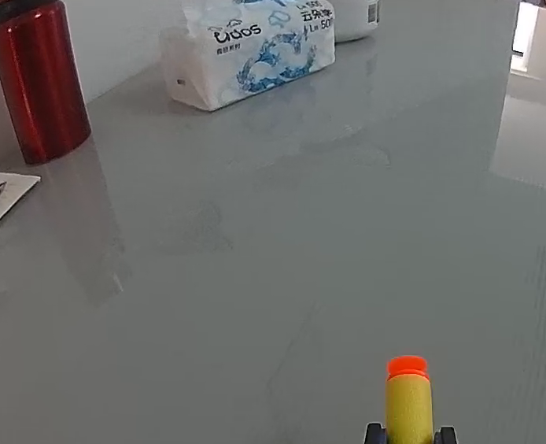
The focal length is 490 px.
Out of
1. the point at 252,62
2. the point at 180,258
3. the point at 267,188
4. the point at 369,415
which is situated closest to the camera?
the point at 369,415

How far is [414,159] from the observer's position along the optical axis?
33.9 cm

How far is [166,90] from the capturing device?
0.53 metres

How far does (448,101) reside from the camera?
0.42 metres

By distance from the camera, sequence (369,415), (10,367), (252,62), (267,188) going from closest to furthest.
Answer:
(369,415), (10,367), (267,188), (252,62)

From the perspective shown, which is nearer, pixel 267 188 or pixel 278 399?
pixel 278 399

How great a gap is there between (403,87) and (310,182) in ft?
0.65

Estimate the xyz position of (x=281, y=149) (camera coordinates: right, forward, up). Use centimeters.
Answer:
(0.5, 37.1, 5.5)

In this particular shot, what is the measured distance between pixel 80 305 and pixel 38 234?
4.04 inches

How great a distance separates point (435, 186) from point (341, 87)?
20.3cm

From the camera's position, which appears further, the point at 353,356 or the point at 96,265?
the point at 96,265

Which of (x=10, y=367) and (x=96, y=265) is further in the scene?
(x=96, y=265)

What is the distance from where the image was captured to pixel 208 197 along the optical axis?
0.33 metres

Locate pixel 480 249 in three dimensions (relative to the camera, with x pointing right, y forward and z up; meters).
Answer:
(0.115, 0.252, -0.014)

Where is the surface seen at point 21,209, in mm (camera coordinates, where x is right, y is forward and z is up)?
(-213, 367, 20)

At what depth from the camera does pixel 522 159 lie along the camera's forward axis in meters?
0.33

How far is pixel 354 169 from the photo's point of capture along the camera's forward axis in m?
0.33

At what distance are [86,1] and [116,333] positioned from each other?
44.8cm

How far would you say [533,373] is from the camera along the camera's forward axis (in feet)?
0.59

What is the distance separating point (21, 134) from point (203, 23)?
0.20 m

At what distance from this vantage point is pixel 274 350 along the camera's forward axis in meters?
0.21

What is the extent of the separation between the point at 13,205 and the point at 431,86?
0.40 metres

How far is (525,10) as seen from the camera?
859 millimetres
